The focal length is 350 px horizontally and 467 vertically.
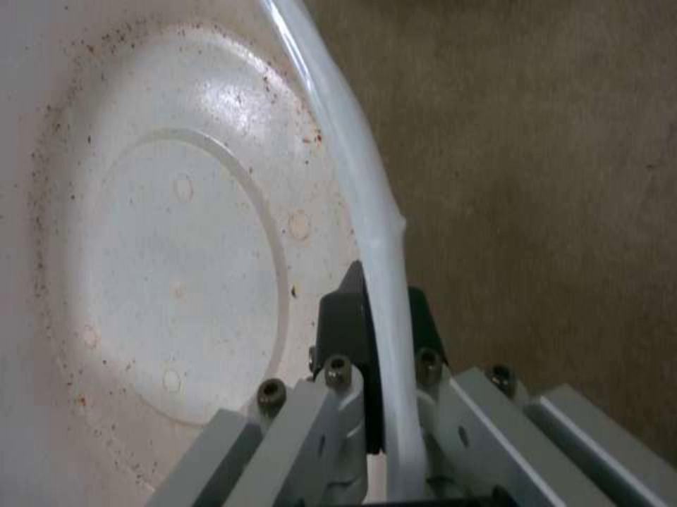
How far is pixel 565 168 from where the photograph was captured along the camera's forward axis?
0.641 m

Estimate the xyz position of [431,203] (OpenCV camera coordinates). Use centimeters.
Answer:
(19.7, -8.2, 73.0)

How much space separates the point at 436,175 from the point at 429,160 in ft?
0.090

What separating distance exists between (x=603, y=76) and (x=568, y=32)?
8.5 cm

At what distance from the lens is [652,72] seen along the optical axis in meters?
0.581

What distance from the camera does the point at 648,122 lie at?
59.1cm

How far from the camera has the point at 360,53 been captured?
0.732 metres

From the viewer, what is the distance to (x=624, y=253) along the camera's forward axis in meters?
0.626

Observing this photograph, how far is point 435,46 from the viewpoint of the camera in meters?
0.686

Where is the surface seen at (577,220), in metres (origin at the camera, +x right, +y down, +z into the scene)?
(0.450, -0.048, 0.645)

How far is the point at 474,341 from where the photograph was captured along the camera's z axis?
74.7 cm

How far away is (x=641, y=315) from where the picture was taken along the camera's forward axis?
629 mm

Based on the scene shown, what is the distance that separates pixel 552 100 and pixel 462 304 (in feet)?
1.120

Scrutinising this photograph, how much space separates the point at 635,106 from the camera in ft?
1.951

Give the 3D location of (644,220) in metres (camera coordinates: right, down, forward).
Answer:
(0.545, -0.046, 0.610)

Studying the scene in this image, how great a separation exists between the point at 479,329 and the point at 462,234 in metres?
0.160

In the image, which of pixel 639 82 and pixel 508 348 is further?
pixel 508 348

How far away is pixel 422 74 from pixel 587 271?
1.404 feet

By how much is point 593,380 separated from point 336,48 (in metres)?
0.730
